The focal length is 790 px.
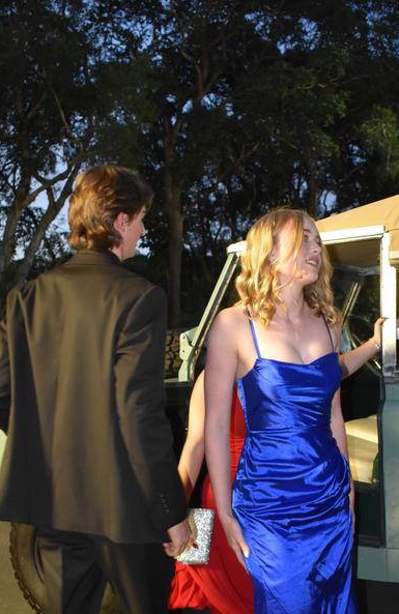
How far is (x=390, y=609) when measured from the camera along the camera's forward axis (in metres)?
4.40

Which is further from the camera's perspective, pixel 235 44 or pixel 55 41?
pixel 235 44

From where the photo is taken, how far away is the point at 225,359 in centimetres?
257

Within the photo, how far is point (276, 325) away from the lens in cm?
264

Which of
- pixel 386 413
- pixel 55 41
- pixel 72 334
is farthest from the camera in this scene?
pixel 55 41

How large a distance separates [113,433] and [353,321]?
3.73 meters

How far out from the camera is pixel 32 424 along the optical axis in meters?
2.46

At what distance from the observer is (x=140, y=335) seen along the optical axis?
229 cm

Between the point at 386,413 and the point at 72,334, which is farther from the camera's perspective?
the point at 386,413

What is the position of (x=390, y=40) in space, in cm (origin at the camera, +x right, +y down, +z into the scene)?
(775, -1076, 3265)

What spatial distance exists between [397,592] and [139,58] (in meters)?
24.7

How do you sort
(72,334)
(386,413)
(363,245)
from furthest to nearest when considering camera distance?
(363,245), (386,413), (72,334)

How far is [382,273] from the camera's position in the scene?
3716 mm

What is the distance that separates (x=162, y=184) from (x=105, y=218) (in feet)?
94.6

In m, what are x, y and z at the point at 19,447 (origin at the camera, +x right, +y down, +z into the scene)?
(-0.56, 0.44, 2.44)

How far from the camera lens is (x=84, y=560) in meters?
2.42

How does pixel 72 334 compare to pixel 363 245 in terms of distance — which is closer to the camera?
pixel 72 334

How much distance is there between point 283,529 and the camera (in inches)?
101

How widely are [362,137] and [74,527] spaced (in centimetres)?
2969

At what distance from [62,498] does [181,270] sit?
33.7 metres

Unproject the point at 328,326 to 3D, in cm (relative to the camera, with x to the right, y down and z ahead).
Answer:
(46, 7, 280)

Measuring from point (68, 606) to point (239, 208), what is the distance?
1360 inches

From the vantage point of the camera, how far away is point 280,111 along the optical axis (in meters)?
29.0
